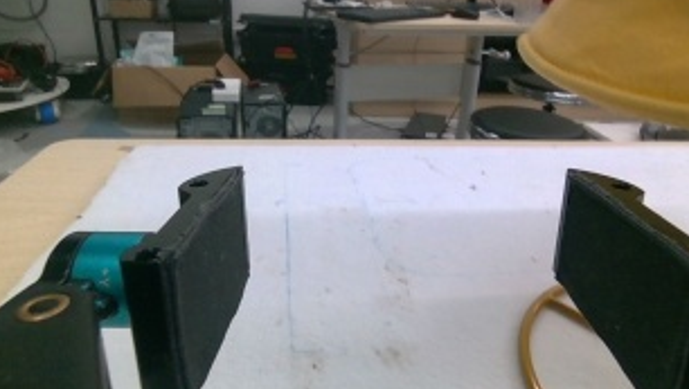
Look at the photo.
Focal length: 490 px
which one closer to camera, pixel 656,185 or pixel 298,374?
pixel 298,374
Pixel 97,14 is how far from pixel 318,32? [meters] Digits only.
1.23
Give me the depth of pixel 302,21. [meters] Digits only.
2.75
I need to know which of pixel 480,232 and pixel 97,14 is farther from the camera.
pixel 97,14
